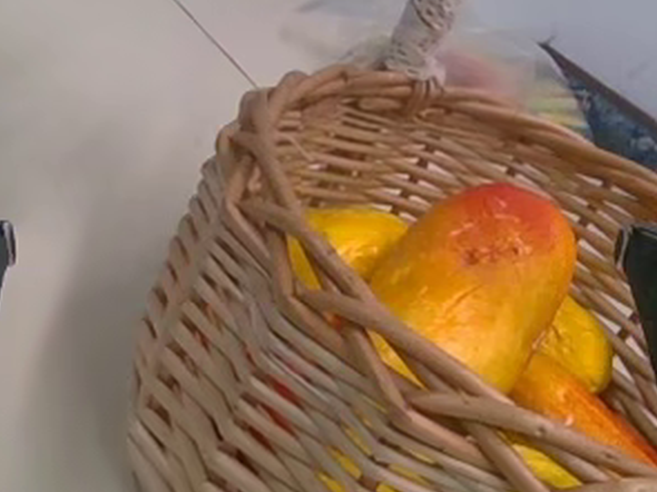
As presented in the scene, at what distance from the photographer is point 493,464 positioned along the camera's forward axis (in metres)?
0.172

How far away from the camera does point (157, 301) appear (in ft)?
0.781

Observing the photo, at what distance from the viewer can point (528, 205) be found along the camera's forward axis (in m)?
0.287

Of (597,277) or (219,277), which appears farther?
(597,277)

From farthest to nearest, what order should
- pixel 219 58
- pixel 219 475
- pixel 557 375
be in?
pixel 219 58 > pixel 557 375 > pixel 219 475

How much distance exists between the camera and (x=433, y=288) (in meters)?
0.248

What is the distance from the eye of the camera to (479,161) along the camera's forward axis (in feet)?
1.104

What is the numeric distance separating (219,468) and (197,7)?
483 millimetres

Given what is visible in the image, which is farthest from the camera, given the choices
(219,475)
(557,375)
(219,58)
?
(219,58)

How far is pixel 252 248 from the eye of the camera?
19.7 cm

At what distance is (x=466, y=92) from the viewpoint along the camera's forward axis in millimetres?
322

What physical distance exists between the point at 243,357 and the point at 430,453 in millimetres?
48

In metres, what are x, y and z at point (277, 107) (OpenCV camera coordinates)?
(-0.015, -0.039, 0.247)

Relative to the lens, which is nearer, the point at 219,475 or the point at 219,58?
the point at 219,475

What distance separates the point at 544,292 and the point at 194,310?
111mm

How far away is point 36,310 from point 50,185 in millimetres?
79

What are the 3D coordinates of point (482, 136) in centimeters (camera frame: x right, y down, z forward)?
(5.7, -4.1, 33.2)

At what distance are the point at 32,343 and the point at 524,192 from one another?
0.549 ft

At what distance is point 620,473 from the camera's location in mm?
168

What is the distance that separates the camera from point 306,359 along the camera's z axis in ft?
0.615

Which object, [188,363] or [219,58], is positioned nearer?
[188,363]

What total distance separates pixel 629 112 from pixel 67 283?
1.961 ft

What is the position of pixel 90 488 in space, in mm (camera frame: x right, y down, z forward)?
(-66, 67, 241)
